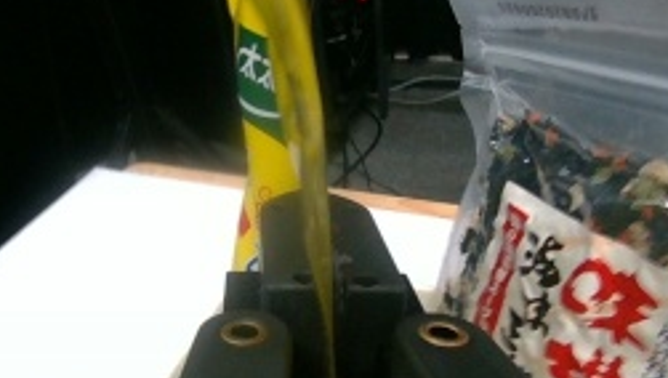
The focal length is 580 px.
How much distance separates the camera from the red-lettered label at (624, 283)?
18 cm
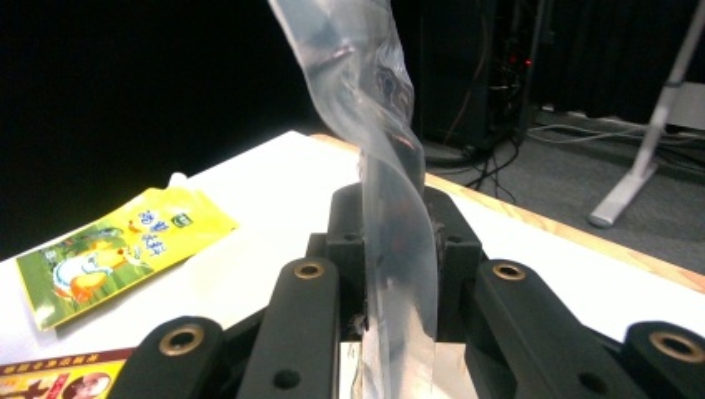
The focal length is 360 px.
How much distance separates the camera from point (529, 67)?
134 cm
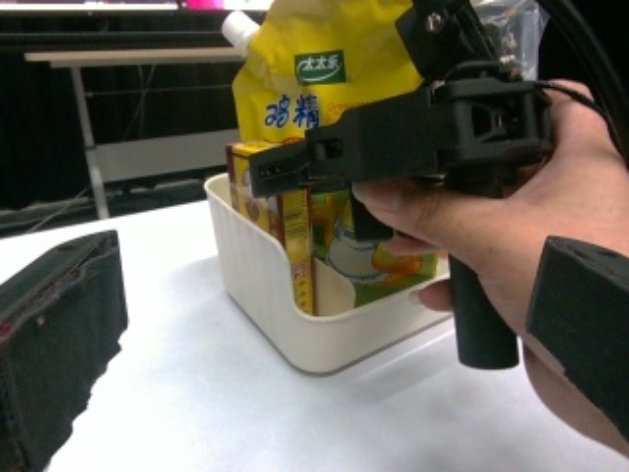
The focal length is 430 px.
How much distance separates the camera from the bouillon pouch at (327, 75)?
26 cm
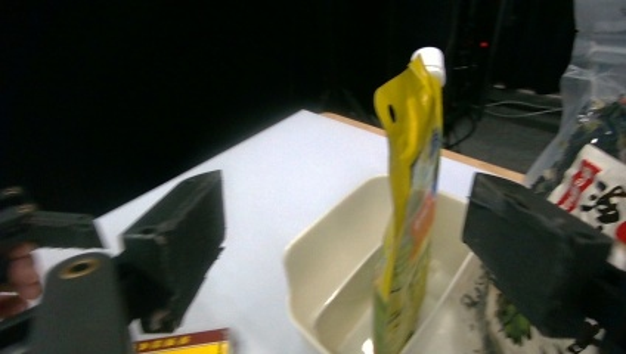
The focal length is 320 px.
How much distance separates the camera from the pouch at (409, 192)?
12 cm
